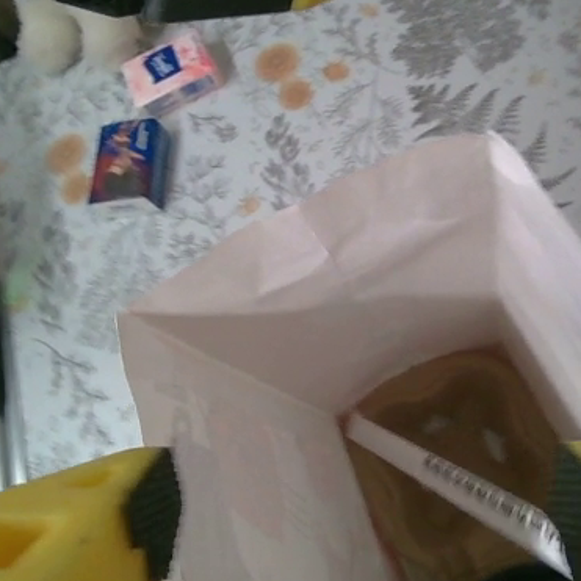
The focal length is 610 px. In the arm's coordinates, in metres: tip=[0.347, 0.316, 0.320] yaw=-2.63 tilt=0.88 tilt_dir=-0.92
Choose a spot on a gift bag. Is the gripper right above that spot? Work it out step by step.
Gift bag: at (324, 257)
Spot straight below the gripper: (446, 507)
Error right in the picture ≈ -0.022 m
Error up in the picture ≈ 0.066 m
Picture right, in the arm's axes = (cos(yaw), sin(yaw)) = (cos(-2.63), sin(-2.63)) = (-0.872, -0.490)
Picture up, in the arm's axes = (-sin(yaw), cos(yaw)) = (0.490, -0.872)
Move = error right × picture right + error up × picture up = -0.022 × (-0.872, -0.490) + 0.066 × (0.490, -0.872) = (0.052, -0.047) m
Target = tip + move = (0.347, 0.316) + (0.052, -0.047) = (0.399, 0.269) m
Length of the move = √(0.052² + (-0.047)²) = 0.070 m
Lined up (within 0.02 m)? 0.070 ≥ 0.02, so no
